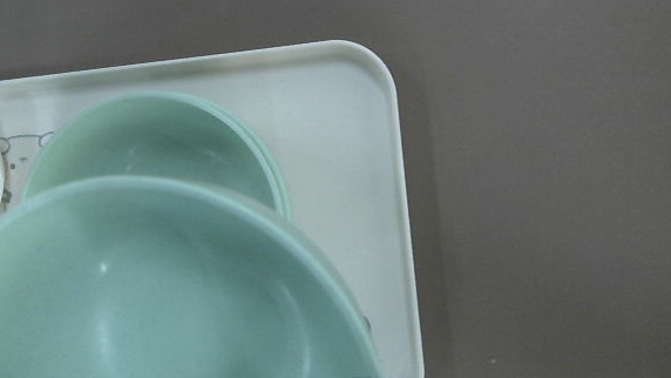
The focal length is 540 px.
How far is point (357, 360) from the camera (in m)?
0.21
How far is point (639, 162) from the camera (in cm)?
29.0
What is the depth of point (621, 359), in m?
0.29
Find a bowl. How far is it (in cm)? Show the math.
Position in the image: (143, 134)
Edges: (48, 142), (269, 157)
Apparent size = √((269 − 48)² + (157 − 142)²) = 222 px
Actual size ≈ 11.7 cm
Distance from the camera = focal length × actual size ÷ apparent size = 540 × 11.7 ÷ 222 = 28.5 cm
